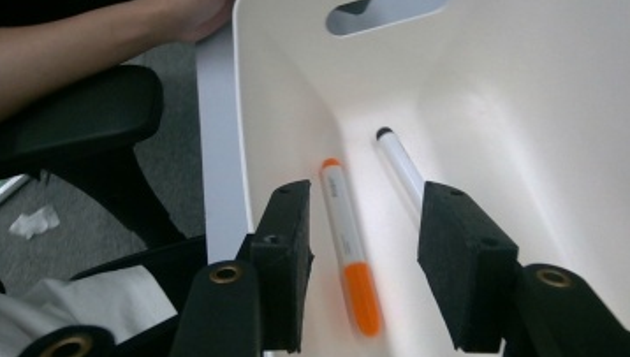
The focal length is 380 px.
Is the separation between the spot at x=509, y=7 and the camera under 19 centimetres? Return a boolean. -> false
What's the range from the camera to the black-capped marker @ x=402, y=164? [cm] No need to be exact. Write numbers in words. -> twenty-nine centimetres
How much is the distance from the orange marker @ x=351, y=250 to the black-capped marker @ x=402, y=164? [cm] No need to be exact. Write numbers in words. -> eight centimetres
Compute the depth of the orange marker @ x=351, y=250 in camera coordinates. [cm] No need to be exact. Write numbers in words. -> twenty-six centimetres
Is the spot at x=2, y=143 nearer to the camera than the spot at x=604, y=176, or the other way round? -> the spot at x=604, y=176
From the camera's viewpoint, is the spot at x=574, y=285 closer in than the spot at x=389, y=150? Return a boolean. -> true
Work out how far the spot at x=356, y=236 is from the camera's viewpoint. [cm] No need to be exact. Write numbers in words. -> twenty-seven centimetres
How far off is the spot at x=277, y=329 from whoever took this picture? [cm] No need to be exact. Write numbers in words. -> eight centimetres
